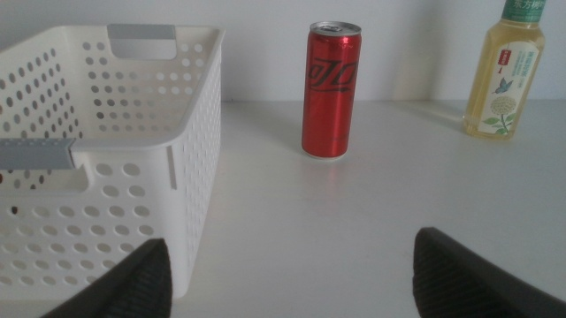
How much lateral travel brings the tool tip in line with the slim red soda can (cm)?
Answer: 4.8 centimeters to the right
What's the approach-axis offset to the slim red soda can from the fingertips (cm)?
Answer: 31.3 centimeters
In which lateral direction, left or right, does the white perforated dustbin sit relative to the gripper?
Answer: Left
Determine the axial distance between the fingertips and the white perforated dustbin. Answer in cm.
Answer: 10.3 centimeters
